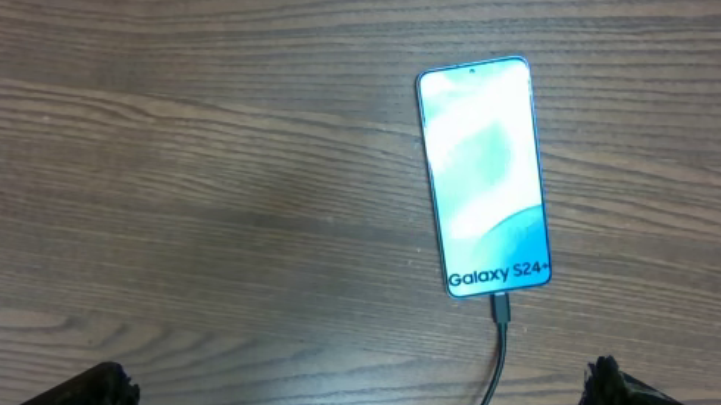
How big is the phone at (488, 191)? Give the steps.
Actual size ≈ 15.7 cm
Edge pixels: (471, 63), (502, 291)
Size in pixels = √((502 - 471)² + (291 - 63)²) = 230 px
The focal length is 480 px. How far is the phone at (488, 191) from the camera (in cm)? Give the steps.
Depth = focal length × actual size / size in pixels = 480 × 15.7 / 230 = 32.8 cm
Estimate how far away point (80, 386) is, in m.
0.08
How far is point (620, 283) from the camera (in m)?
0.34
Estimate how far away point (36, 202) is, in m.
0.33
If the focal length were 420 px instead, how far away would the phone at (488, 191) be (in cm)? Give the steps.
Depth = focal length × actual size / size in pixels = 420 × 15.7 / 230 = 28.7 cm
